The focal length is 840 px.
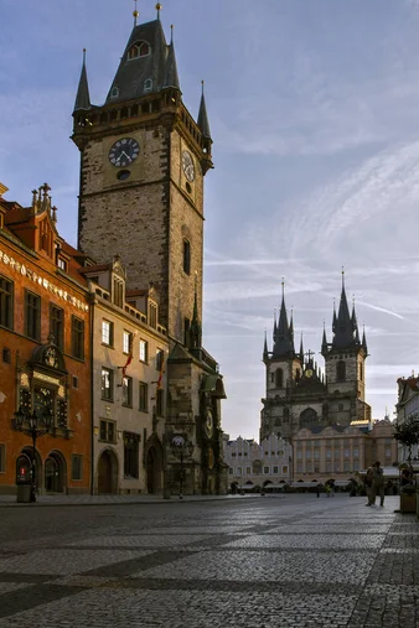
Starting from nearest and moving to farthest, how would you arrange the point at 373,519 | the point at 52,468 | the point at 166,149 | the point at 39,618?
the point at 39,618 < the point at 373,519 < the point at 52,468 < the point at 166,149

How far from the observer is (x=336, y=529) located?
13183 mm

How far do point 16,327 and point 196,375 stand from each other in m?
21.6

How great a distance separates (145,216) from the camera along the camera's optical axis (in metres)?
54.3

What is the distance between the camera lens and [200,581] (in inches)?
257

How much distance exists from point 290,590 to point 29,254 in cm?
2966

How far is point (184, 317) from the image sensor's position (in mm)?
56158

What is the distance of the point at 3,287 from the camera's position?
3218 centimetres

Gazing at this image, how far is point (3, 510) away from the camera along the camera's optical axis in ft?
66.7

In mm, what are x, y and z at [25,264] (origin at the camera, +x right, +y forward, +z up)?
(-7548, 34104, 2033)

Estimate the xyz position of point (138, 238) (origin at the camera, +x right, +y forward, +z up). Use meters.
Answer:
(-4.65, 54.34, 4.93)

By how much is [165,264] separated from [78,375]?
15392mm

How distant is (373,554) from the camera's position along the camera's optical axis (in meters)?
8.77

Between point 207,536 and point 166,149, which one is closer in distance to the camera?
point 207,536

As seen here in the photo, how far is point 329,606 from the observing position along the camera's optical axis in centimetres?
537

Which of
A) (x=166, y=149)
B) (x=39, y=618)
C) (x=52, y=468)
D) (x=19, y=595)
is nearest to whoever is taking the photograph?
(x=39, y=618)

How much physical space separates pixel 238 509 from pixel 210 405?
3096 centimetres

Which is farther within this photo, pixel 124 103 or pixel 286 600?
pixel 124 103

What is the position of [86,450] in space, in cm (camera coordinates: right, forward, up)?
(-584, 3961, -645)

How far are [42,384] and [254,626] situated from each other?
3125cm

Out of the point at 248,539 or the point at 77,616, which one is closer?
the point at 77,616

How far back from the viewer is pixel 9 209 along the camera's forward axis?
37.4m

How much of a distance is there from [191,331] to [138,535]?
4438 centimetres
